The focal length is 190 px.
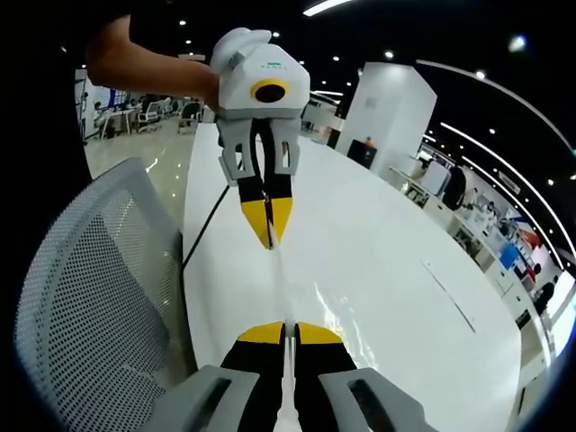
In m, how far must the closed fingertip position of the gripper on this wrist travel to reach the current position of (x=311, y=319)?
0.141

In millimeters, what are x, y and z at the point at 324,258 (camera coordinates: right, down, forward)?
(70, 56, 362)

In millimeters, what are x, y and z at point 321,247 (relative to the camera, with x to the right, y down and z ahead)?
(69, 35, 389)

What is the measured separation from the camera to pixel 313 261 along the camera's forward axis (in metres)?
0.347

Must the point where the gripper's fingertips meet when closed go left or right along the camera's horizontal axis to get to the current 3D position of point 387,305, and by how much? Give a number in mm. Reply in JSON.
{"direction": "right", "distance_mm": 173}

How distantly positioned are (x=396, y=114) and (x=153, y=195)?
2.835 metres

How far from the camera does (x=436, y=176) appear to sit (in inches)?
69.46

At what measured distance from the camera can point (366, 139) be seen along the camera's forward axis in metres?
2.430

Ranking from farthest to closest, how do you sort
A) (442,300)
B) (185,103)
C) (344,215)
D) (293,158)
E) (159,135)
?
(185,103), (159,135), (344,215), (442,300), (293,158)

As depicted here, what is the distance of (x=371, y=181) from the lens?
1041 mm

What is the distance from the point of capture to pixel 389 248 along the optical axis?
46.8 centimetres

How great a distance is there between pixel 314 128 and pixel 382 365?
5.781 m

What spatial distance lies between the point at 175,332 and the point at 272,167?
0.743 ft

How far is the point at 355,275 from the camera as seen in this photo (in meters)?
0.345

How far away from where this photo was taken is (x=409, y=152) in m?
2.381

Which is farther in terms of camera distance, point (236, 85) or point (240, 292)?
point (240, 292)

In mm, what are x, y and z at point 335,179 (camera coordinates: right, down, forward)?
(208, -225, 812)

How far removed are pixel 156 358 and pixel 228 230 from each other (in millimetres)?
257

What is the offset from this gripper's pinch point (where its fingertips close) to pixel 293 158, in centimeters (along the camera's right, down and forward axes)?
(-0.6, -12.3, 4.6)

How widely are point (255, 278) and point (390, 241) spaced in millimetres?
416

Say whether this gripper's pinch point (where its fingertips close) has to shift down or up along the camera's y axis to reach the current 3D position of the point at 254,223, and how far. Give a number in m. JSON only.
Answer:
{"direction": "up", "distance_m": 0.061}

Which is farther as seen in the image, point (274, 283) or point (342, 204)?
point (342, 204)

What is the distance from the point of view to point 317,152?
4.098 ft

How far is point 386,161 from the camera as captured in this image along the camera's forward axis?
2.370 metres

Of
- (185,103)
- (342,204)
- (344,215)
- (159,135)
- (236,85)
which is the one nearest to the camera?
(236,85)

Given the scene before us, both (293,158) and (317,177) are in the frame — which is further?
(317,177)

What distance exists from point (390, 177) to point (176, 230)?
285.0cm
